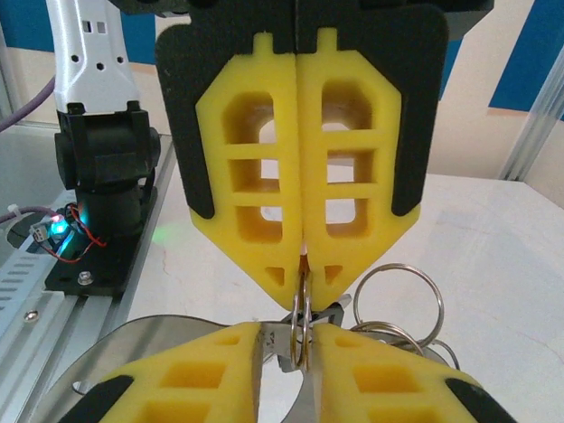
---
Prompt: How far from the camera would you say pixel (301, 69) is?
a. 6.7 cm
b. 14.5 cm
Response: a

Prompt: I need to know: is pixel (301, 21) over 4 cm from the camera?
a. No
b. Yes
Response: b

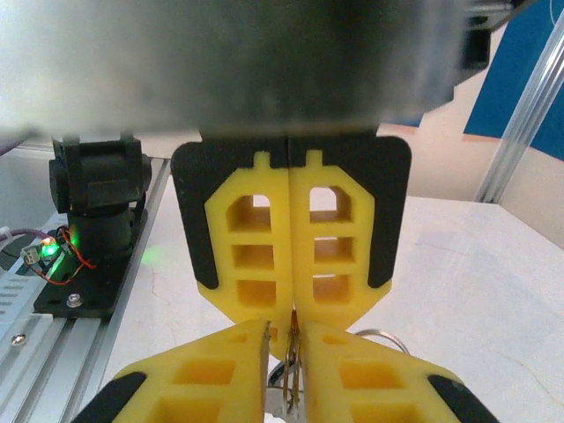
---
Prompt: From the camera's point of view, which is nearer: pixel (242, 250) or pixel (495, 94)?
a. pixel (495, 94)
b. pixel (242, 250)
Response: b

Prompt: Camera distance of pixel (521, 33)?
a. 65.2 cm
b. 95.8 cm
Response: a

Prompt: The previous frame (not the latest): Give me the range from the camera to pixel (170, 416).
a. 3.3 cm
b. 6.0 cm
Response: b

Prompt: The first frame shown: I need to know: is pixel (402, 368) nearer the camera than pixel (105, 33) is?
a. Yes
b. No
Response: a

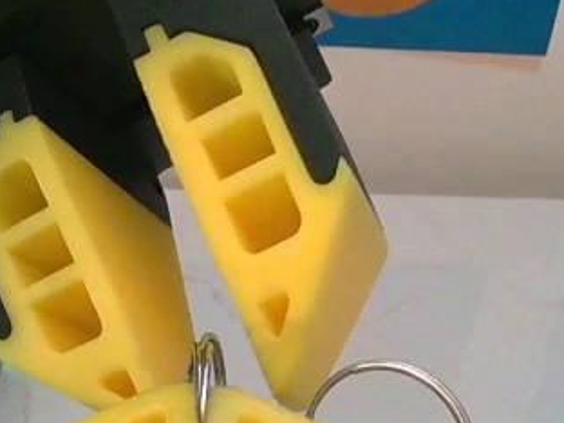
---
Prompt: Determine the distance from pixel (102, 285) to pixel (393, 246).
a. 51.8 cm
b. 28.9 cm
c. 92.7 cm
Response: a

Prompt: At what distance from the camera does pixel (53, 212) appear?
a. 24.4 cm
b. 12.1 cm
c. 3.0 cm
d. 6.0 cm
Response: b

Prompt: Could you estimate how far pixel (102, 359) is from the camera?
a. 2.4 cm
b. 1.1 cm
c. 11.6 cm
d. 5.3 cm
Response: c

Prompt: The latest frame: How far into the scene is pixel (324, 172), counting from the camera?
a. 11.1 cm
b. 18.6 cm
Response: a

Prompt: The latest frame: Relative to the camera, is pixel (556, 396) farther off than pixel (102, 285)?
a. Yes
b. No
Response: a

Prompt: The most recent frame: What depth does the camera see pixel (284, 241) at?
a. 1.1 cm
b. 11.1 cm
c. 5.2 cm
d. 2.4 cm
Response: b

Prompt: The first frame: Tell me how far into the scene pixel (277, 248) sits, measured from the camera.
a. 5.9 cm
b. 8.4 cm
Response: b

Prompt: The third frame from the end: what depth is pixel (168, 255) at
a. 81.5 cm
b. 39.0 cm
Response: b

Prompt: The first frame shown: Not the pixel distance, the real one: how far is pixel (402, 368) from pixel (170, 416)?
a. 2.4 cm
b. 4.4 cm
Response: b

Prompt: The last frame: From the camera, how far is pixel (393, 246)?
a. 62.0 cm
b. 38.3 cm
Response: a

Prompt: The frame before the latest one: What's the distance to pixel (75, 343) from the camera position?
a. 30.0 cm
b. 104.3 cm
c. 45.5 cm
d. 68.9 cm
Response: a

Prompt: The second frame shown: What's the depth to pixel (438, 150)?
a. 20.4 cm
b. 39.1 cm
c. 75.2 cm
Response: c

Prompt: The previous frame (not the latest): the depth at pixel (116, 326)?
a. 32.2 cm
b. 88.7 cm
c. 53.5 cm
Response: a

